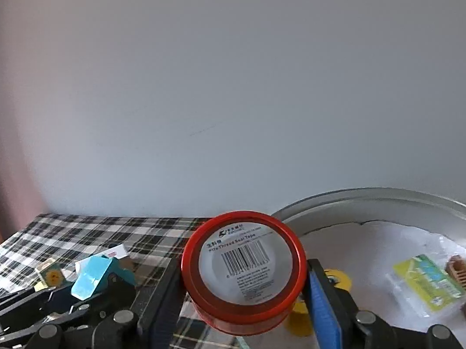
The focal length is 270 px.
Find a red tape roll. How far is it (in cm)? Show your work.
Position in the image: (243, 264)
Opposite edges: (191, 298), (301, 244)
Span in the image = √((301 - 191)² + (298 - 244)²) = 123 px
Actual span ≈ 5.1 cm
Depth = focal length · actual span / span in the image = 270 · 5.1 / 123 = 11.2 cm
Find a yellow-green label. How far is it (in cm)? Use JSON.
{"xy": [425, 277], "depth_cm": 19.0}
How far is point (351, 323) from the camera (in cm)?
7.1
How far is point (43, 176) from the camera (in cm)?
54.3
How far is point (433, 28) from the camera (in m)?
0.234
